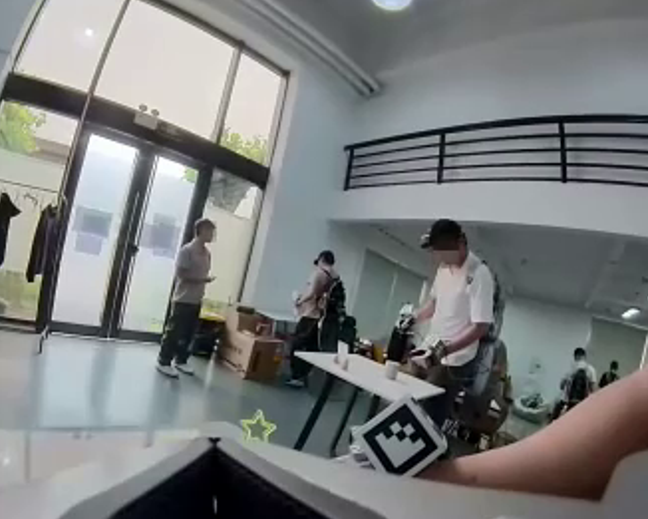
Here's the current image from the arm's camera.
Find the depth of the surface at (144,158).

292 centimetres

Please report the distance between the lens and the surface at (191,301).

257 centimetres

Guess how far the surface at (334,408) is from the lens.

297 centimetres

